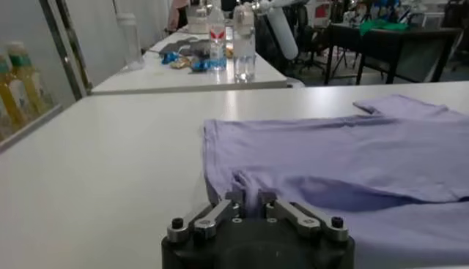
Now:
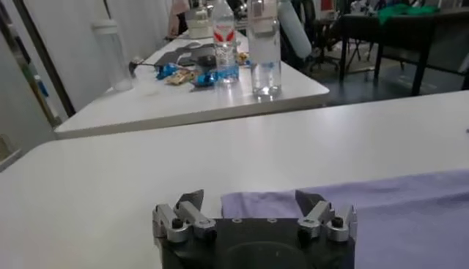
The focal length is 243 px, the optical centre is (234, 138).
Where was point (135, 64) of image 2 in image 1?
[144, 50]
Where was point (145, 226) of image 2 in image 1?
[163, 133]
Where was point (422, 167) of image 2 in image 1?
[317, 117]
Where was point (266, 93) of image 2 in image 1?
[243, 78]
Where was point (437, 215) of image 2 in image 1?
[310, 133]
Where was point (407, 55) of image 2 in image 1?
[385, 66]
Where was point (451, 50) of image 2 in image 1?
[419, 64]
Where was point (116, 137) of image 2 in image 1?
[137, 97]
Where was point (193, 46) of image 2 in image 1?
[192, 40]
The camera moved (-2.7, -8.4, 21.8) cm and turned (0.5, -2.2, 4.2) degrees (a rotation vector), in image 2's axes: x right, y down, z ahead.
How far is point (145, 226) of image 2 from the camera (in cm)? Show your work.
In image 1: (163, 133)
Lens distortion: small
With the camera's turn undone = (163, 133) rotated by (-0.5, 2.2, -4.2) degrees = (173, 140)
Shift in y = 140 − 226 = -86 px
Pixels from centre = 140 − 138 = 2 px
Depth = (focal length × move down − pixels from centre × move ahead) / shift = (243 × (-8.4) − 2 × 21.8) / (-86) = (-2041.2 − 43.6) / (-86) = -2084.8 / (-86) = 24.2 cm
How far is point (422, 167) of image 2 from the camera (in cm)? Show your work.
In image 1: (317, 117)
Lens distortion: small
With the camera's turn undone = (317, 117) rotated by (-0.5, 2.2, -4.2) degrees = (326, 112)
Shift in x = 326 − 422 = -96 px
Pixels from centre = 326 − 234 = 92 px
Depth = (focal length × move right − pixels from centre × move ahead) / shift = (243 × (-2.7) − 92 × 21.8) / (-96) = (-656.1 − 2005.6) / (-96) = -2661.7 / (-96) = 27.7 cm
